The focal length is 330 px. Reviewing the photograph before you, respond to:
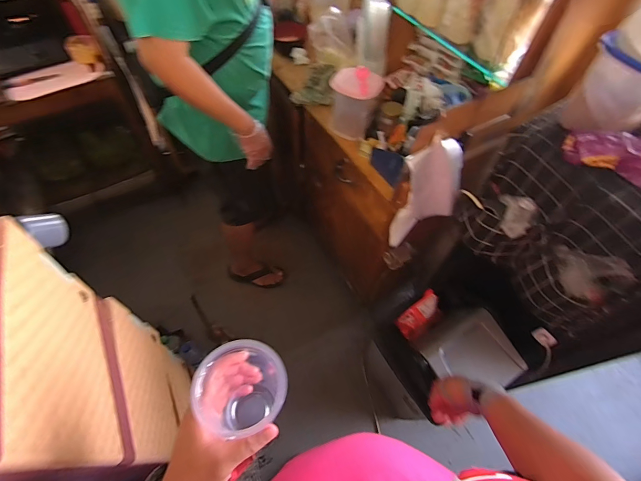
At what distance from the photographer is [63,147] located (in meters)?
1.702

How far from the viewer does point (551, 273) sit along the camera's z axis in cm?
66.5

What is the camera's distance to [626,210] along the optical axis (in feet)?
1.893

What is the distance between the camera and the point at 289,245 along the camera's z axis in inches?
65.83

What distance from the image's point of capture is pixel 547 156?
650 mm

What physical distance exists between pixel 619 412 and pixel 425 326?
113.0 centimetres

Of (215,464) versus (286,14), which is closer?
(215,464)

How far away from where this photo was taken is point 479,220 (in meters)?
0.757

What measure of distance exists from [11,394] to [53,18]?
71.04 inches

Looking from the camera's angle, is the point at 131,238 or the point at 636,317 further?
the point at 131,238

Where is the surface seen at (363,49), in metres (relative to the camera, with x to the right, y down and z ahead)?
(0.147, -0.654, 1.127)

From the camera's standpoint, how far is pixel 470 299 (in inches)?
42.13

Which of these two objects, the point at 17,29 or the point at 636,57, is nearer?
the point at 636,57

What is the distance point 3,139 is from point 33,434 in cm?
220.0

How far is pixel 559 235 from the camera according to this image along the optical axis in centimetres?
69.1

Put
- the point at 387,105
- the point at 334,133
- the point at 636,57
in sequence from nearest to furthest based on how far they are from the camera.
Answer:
the point at 636,57, the point at 387,105, the point at 334,133

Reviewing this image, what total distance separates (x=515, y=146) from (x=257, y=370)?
26.82 inches

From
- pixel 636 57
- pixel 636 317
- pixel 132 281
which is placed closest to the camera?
pixel 636 57

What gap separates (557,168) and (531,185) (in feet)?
0.208

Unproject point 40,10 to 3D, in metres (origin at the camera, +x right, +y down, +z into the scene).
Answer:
(-1.201, -0.986, 1.412)

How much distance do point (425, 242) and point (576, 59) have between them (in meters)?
0.598

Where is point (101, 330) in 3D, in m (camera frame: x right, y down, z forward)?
(-0.424, 0.174, 0.638)

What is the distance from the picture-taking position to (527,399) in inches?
59.51
